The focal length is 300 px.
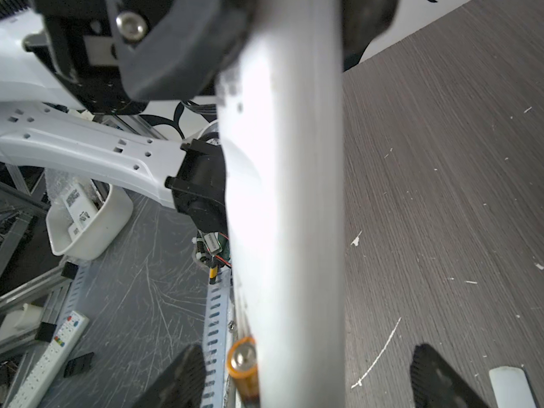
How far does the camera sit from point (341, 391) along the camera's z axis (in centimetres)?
7.1

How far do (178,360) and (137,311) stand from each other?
1.591 feet

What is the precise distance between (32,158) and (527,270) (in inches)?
20.07

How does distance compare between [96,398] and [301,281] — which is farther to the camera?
[96,398]

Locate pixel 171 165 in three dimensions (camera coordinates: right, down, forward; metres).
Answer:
(-0.112, -0.042, 0.356)

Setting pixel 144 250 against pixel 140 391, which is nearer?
pixel 140 391

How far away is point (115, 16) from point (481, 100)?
0.41m

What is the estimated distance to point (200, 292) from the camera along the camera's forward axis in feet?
1.50

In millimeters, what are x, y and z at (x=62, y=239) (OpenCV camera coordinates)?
(-447, 70, 711)

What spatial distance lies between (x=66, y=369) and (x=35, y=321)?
212 mm

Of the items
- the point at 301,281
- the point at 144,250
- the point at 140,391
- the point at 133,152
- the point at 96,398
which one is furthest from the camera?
the point at 144,250

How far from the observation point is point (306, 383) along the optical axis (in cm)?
6.6

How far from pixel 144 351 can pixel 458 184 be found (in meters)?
0.48

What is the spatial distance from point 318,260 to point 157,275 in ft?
1.73

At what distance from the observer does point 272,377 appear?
0.228 feet

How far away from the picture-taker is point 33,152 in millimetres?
347

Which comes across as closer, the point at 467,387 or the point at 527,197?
the point at 467,387

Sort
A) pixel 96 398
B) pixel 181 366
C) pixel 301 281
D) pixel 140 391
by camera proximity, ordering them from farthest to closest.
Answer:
1. pixel 96 398
2. pixel 140 391
3. pixel 181 366
4. pixel 301 281

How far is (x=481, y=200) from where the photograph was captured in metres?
0.29

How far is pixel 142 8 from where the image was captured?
0.268 ft

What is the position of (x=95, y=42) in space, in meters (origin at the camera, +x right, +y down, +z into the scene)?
(-0.059, -0.052, 0.107)

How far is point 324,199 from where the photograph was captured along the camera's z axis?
0.181 ft

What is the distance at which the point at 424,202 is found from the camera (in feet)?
1.06
